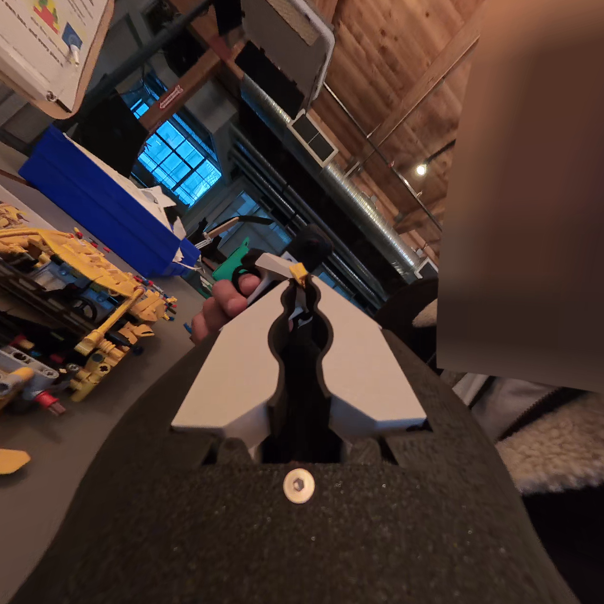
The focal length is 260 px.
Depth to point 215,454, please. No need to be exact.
About 6 cm
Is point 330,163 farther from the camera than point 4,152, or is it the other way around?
Point 330,163
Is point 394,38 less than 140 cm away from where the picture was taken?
No
